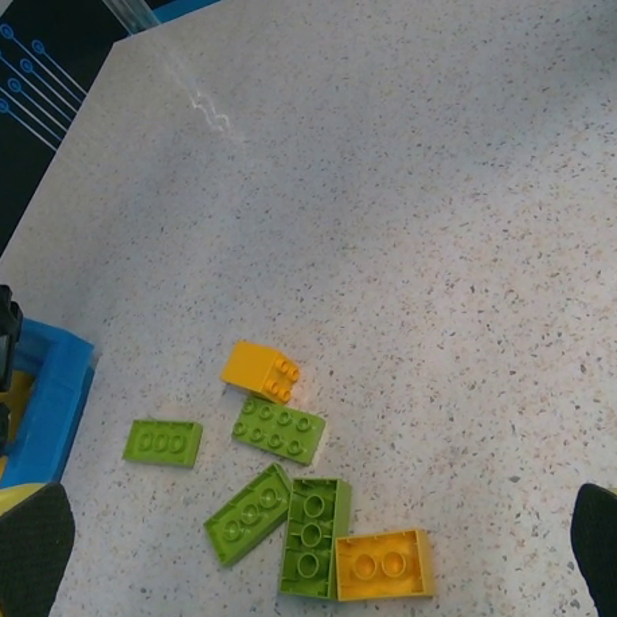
Give me the longest visible dimension of the orange lego at (382, 565). Use cm.
5.0 cm.

how far is the orange lego at (382, 565) from the green brick at (256, 510) in real life
Use cm.
9.7 cm.

which one is more distant the green brick at (256, 510) or the orange lego at (382, 565)
The green brick.

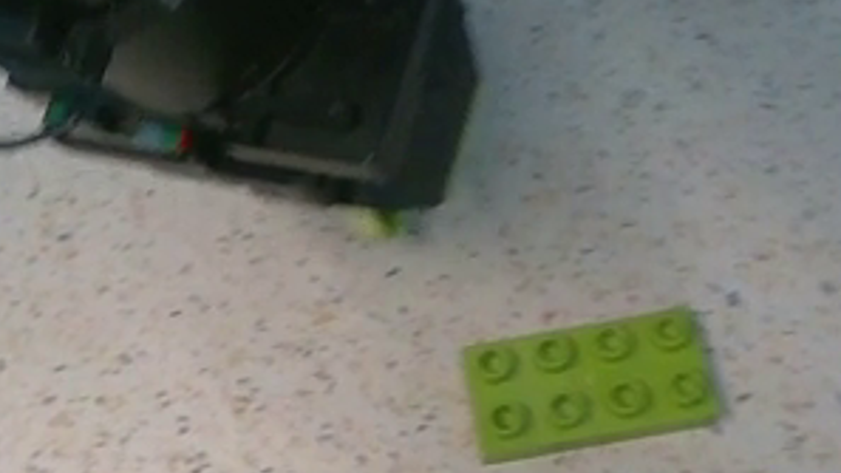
Give me the longest visible dimension of the green lego at (627, 378). Use cm.
6.3 cm.

